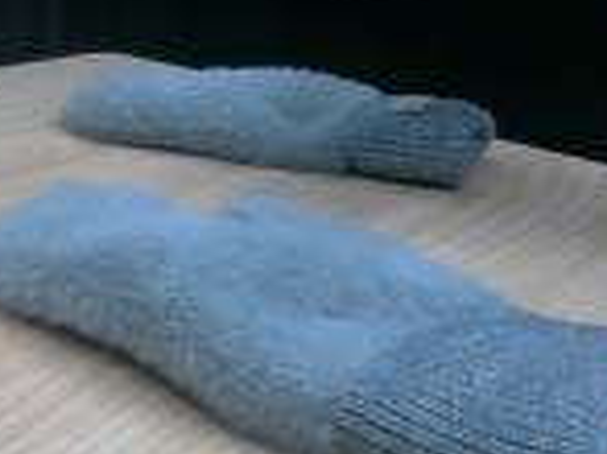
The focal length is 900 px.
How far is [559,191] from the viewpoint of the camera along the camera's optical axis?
1.530 feet

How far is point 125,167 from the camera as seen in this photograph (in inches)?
17.36

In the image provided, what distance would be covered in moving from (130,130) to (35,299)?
0.215 meters

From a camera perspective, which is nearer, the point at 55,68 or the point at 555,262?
the point at 555,262

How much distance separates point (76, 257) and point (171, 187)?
0.511 feet

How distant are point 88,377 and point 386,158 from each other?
0.233 metres

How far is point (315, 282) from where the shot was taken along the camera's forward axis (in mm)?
259

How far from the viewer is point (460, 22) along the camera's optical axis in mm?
725

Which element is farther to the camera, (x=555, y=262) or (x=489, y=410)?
(x=555, y=262)

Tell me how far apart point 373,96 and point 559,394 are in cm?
28.8

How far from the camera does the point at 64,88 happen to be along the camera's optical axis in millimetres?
586

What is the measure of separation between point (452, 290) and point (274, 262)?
5.2 centimetres

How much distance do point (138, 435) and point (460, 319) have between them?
91 mm

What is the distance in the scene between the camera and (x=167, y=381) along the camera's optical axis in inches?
10.02

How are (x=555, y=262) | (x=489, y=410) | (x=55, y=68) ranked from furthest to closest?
(x=55, y=68)
(x=555, y=262)
(x=489, y=410)

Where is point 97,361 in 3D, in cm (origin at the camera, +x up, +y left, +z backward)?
(-4.0, 6.2, -26.1)

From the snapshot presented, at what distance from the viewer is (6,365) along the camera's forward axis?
25.3cm

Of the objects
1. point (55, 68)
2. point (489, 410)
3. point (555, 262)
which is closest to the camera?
point (489, 410)

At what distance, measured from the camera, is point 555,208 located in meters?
0.442

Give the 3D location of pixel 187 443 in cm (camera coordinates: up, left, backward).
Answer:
(-5.6, 3.0, -22.7)

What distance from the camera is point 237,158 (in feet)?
1.523

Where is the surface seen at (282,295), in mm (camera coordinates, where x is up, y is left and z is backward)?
(-19, 6, -253)
